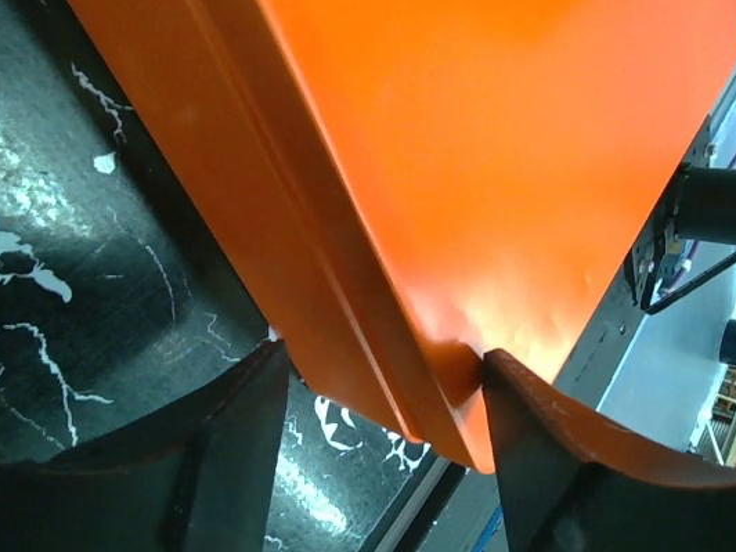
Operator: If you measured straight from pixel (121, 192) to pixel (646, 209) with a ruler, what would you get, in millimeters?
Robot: approximately 201 millimeters
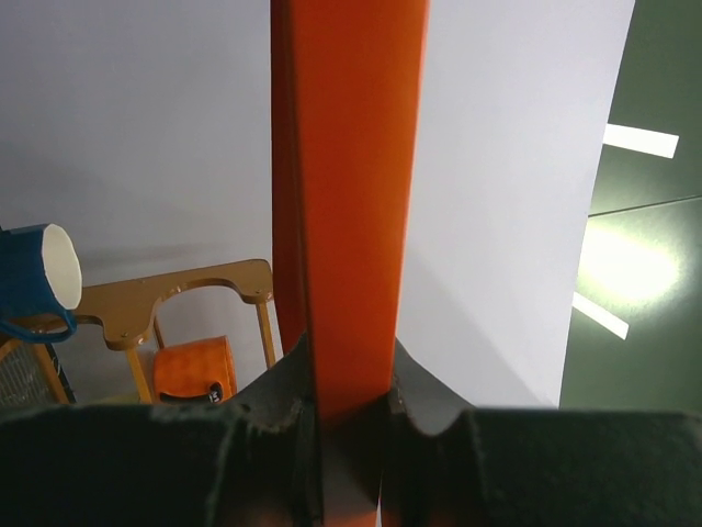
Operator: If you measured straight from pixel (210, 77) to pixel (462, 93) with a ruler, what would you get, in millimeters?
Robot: approximately 349 millimeters
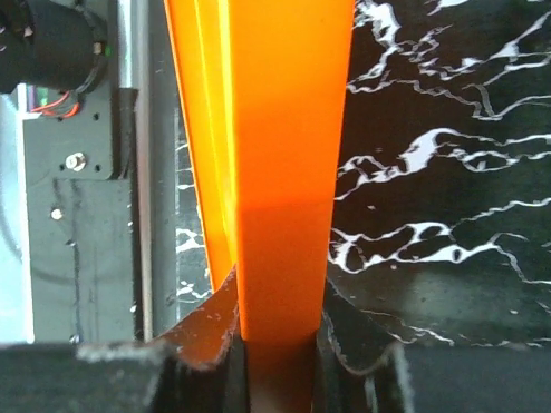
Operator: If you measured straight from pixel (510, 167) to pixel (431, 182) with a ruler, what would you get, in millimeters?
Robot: approximately 43 millimeters
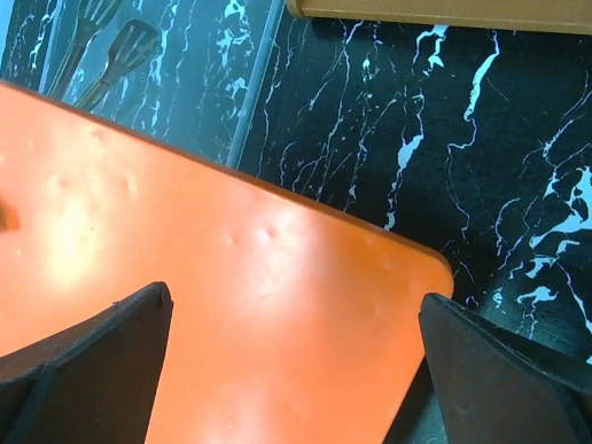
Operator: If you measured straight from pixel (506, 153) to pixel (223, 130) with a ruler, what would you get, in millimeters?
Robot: approximately 263 millimeters
